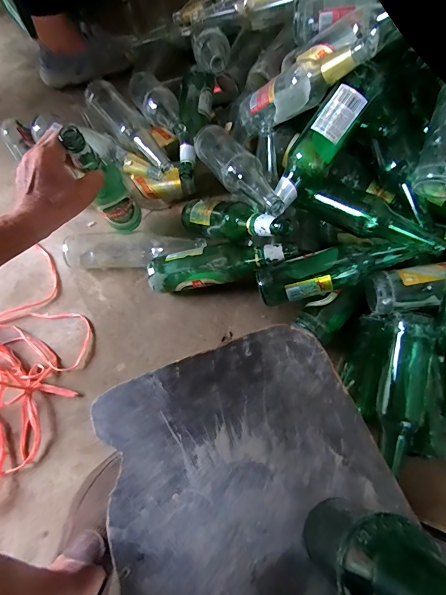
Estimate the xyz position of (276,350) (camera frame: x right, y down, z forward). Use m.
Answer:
(0.065, 0.065, 0.431)

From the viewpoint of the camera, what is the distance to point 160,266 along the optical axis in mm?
625

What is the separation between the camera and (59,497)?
0.563m

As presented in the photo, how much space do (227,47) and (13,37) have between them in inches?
30.53

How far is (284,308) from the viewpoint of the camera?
642 millimetres

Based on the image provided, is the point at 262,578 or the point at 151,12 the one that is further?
the point at 151,12

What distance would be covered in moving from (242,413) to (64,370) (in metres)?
0.376

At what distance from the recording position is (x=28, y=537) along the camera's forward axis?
544 millimetres

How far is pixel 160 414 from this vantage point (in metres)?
0.406

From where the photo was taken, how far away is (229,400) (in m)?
0.409

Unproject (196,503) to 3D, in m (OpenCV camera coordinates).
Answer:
(-0.027, 0.215, 0.367)

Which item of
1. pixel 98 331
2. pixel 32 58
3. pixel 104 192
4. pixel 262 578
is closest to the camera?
pixel 262 578

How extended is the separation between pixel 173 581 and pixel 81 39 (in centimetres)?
108.2

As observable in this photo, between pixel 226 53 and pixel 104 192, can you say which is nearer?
pixel 104 192

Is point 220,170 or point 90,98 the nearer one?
point 220,170

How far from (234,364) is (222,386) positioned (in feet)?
0.098

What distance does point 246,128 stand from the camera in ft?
2.249

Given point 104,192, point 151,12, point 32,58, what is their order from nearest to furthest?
point 104,192, point 32,58, point 151,12

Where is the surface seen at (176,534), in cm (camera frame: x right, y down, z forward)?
(-4.8, 24.0, 35.6)

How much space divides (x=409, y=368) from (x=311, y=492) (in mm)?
279

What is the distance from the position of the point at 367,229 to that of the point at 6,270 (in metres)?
0.688

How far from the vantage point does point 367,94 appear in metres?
0.521

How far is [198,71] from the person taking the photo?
2.456 feet
